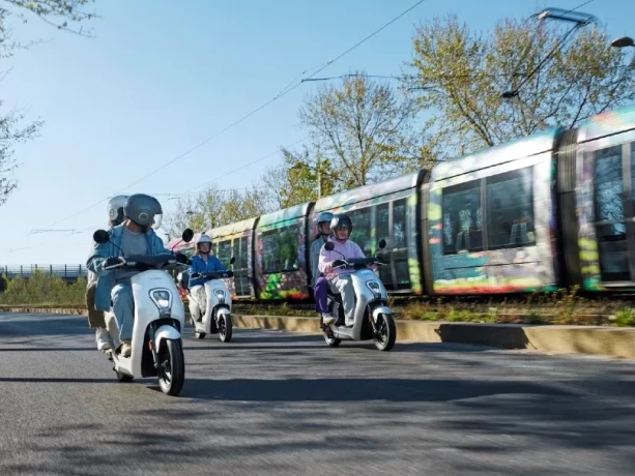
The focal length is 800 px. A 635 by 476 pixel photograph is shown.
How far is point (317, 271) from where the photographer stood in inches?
386

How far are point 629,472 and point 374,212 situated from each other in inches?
516

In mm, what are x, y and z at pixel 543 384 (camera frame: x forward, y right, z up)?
(5718, 1614, -1048)

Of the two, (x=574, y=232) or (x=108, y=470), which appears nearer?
(x=108, y=470)

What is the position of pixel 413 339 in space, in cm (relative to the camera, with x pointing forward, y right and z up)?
(1078, 130, -137)

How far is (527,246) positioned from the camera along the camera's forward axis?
12.0 meters

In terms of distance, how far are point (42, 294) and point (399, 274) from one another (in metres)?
50.4

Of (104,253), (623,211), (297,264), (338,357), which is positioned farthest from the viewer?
(297,264)

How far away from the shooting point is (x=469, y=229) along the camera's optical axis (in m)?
13.4

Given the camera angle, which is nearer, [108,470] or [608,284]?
[108,470]

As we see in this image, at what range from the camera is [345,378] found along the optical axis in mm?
6602

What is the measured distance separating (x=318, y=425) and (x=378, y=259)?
4763 mm

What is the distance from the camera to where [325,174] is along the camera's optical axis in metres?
38.5

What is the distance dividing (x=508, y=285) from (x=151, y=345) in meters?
7.74

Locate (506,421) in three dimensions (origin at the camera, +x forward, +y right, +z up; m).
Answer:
(4.37, 1.03, -1.00)

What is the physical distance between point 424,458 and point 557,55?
93.5ft

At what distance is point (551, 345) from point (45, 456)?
5.63 metres

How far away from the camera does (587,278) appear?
10913 millimetres

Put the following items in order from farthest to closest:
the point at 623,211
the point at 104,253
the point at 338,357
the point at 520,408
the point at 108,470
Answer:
the point at 623,211 → the point at 338,357 → the point at 104,253 → the point at 520,408 → the point at 108,470

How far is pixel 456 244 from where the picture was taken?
1374 cm

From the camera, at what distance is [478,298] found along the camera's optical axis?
14.0 meters

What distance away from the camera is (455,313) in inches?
450

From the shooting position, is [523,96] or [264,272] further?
[523,96]
